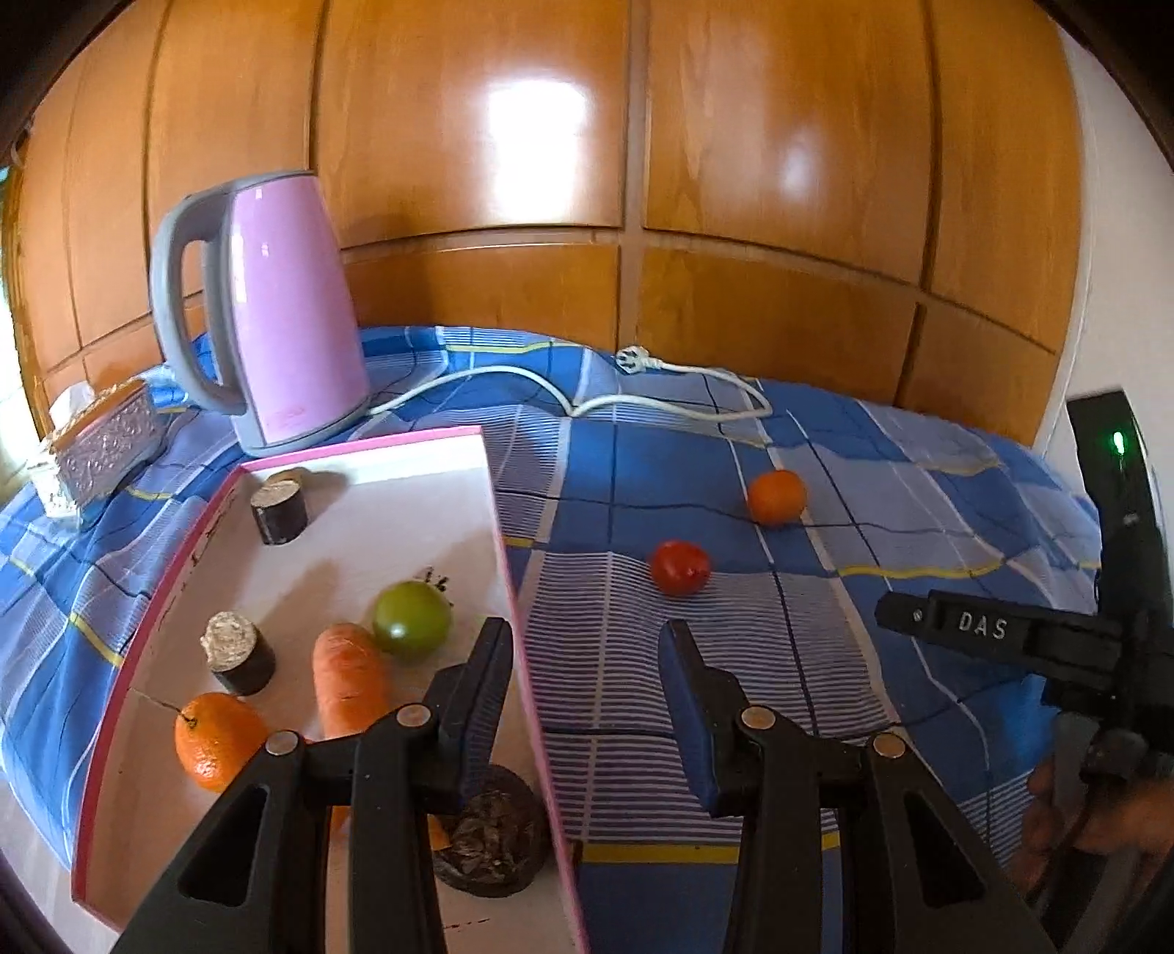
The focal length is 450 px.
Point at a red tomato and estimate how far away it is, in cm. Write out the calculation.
Position in the image: (679, 564)
Edges: (649, 568), (710, 568)
Size in pixels = 710 - 649 = 61 px
Actual size: about 3.0 cm
Depth = focal length * actual size / size in pixels = 450 * 3.0 / 61 = 22.1 cm
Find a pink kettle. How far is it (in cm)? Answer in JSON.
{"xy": [287, 352], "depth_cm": 28.5}
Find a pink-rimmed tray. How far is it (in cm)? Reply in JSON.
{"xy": [397, 505], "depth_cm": 26.3}
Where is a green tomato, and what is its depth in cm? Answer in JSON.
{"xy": [413, 614], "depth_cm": 16.0}
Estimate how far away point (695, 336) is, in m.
0.482
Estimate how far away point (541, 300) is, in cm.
46.7
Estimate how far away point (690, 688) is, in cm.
8.9
